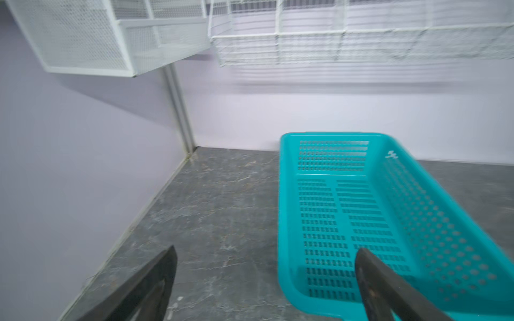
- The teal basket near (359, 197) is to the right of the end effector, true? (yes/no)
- Yes
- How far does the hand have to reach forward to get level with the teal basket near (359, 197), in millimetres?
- 272 millimetres
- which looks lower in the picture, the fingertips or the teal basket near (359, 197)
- The fingertips
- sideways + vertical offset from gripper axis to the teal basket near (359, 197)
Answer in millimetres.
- Right by 235 millimetres; down by 178 millimetres
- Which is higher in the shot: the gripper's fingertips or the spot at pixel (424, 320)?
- The gripper's fingertips
